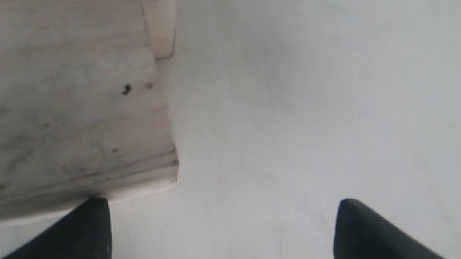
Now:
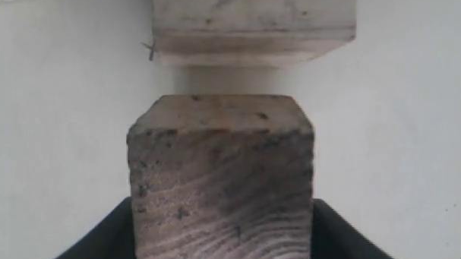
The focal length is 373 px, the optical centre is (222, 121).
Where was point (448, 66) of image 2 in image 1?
[331, 148]
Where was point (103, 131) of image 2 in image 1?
out of view
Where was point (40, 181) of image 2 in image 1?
out of view
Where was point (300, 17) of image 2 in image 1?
[110, 155]
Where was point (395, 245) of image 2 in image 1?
out of view
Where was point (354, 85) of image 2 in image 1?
[242, 192]
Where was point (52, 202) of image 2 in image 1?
out of view
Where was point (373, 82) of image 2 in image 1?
[261, 183]
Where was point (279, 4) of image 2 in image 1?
[84, 149]
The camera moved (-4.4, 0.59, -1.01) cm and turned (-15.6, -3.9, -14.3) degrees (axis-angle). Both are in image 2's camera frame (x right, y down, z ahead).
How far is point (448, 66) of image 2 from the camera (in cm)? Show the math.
Match in image 1: (331, 148)
Lens distortion: small
Corrected for the turn = (331, 148) rotated by (15.6, 3.9, 14.3) degrees = (362, 76)
Shift in x = 362 - 448 = -86 px
Pixels from centre = 362 - 222 = 140 px
Depth = (focal length * move right - pixels from centre * move ahead) / shift = (373 * (-4.4) - 140 * (-1.01)) / (-86) = (-1641.2 - (-141.4)) / (-86) = -1499.8 / (-86) = 17.4 cm
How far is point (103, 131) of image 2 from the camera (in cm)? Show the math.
Match in image 1: out of view, so can't triangulate
Estimated depth: about 16.5 cm
